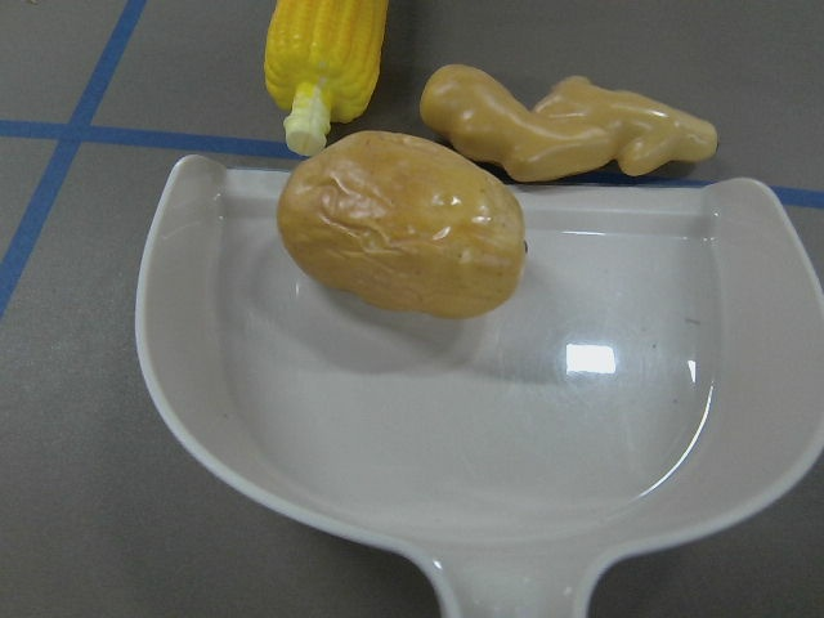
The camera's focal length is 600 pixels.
Q: Hey, how wide's the brown potato? Report lengths in millimeters. Leave out the unit.
A: 59
Q: Please tell me how long the brown potato is. Report lengths in millimeters. Leave out the unit.
A: 87
